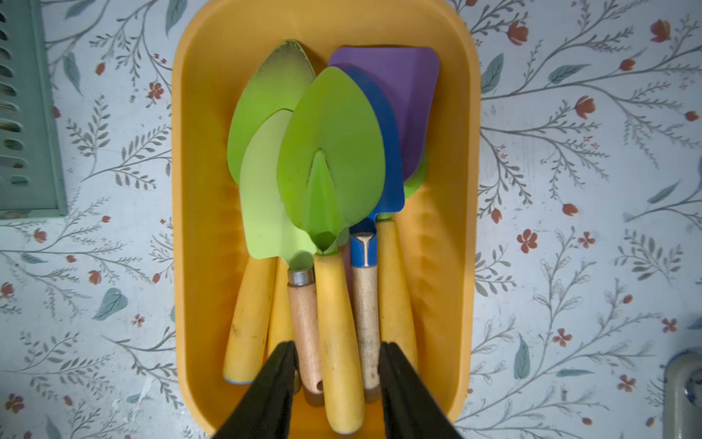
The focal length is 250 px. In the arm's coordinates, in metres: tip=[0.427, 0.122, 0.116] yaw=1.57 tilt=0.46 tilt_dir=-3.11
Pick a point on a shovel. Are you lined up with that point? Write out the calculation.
Shovel: pixel (332, 156)
Where the gripper would land: (343, 307)
Gap right in the picture ~ -0.006 m
Gap up in the picture ~ 0.080 m
Picture right, in the arm's axes = (cos(yaw), sin(yaw)) = (cos(1.57), sin(1.57)) = (0.001, 1.000)
Picture up, in the arm's axes = (-sin(yaw), cos(yaw)) = (-1.000, 0.001)
Move = gap right * picture right + gap up * picture up = -0.006 * (0.001, 1.000) + 0.080 * (-1.000, 0.001) = (-0.080, -0.006) m
New position = tip + move = (0.427, 0.122) + (-0.080, -0.006) = (0.347, 0.116) m
Length of the move = sqrt((-0.080)**2 + (-0.006)**2) = 0.080 m
Lined up (within 0.02 m)? 0.080 >= 0.02, so no
